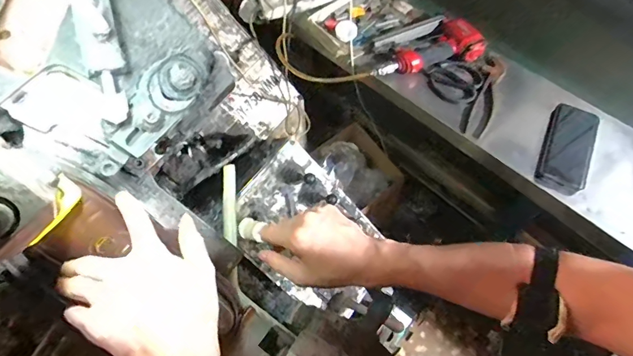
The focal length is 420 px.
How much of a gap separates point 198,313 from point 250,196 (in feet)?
1.483

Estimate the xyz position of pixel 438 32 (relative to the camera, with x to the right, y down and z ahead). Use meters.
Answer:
(0.277, -0.329, 0.942)

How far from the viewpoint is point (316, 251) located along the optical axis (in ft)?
1.497

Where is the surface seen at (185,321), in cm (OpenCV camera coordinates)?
(-10.6, 11.6, 33.6)

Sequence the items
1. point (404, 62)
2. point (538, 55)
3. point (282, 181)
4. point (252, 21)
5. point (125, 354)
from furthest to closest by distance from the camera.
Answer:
point (538, 55), point (252, 21), point (404, 62), point (282, 181), point (125, 354)

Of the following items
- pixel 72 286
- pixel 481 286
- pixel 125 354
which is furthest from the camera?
pixel 481 286

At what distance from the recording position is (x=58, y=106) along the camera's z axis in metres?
0.435

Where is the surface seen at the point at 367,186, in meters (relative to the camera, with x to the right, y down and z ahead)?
(0.181, 0.031, 1.490)

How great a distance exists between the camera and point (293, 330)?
0.603m

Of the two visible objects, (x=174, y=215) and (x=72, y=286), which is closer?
(x=72, y=286)

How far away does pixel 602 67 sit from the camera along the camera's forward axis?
1092mm

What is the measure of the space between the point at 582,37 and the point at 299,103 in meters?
0.775

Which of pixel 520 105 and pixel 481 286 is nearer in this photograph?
pixel 481 286

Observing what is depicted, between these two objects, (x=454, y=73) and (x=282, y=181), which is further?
(x=454, y=73)

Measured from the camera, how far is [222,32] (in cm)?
101.9

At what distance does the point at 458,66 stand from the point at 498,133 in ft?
0.612

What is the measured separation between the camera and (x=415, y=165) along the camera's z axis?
60.82 inches

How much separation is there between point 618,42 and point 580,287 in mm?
945

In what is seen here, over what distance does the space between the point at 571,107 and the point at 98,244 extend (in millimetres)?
854

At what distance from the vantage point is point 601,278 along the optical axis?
1.323ft

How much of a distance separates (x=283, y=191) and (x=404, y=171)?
0.895 meters

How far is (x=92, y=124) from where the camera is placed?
18.06 inches

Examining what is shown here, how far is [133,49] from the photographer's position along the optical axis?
43.4 cm
